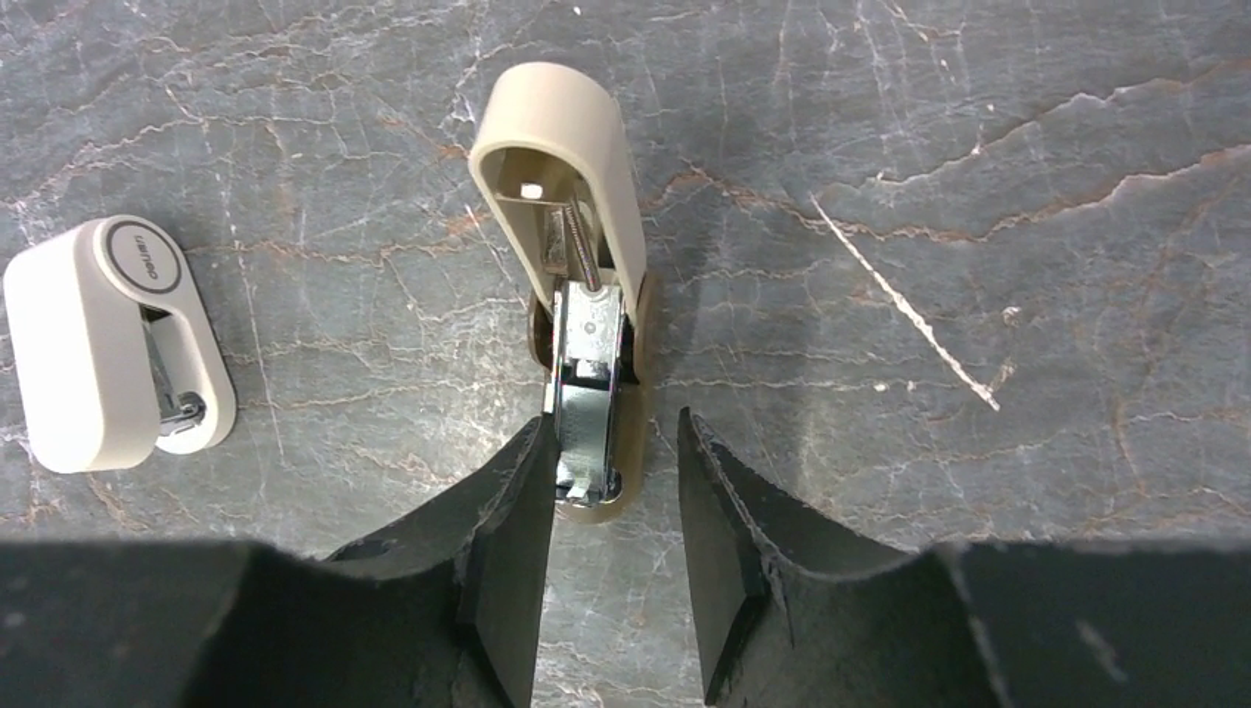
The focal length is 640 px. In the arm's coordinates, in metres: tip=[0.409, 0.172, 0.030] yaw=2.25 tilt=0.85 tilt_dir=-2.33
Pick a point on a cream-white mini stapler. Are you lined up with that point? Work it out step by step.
Cream-white mini stapler: at (123, 384)
Spot straight below the gripper: (615, 427)
Gap right in the image ≈ -0.120 m
Gap up in the image ≈ 0.009 m
Image right, in the arm's axes = (cos(yaw), sin(yaw)) = (cos(2.25), sin(2.25)) = (-0.628, 0.778)
Image up, in the arm's axes = (-sin(yaw), cos(yaw)) = (-0.778, -0.628)
Move = gap right × image right + gap up × image up = -0.120 × (-0.628, 0.778) + 0.009 × (-0.778, -0.628) = (0.068, -0.099) m
Target = tip + move = (0.409, 0.172) + (0.068, -0.099) = (0.477, 0.073) m
Distance to move = √(0.068² + (-0.099)²) = 0.120 m
Lined up (within 0.02 m)? 0.120 ≥ 0.02, so no
